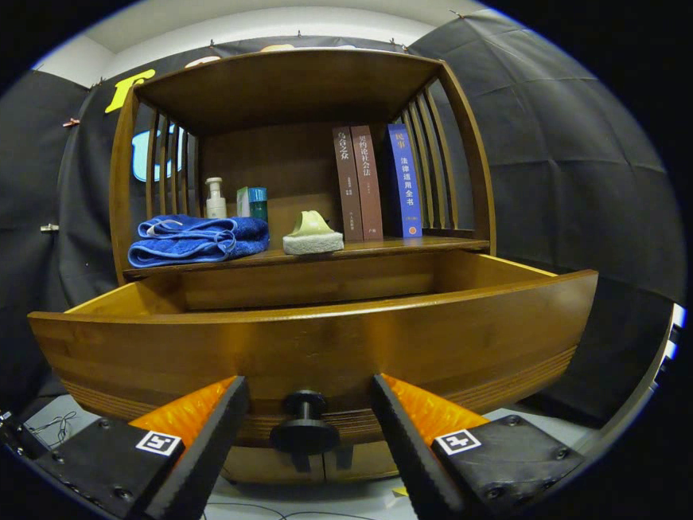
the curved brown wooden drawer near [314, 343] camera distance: 13.1 centimeters
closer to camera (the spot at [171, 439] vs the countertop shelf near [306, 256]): the spot at [171, 439]
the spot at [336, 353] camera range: 13.4 centimeters
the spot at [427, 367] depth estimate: 14.4 centimeters
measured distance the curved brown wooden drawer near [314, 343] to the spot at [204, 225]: 26.3 centimeters
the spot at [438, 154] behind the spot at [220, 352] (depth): 32.9 centimeters
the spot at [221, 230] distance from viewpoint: 30.4 centimeters
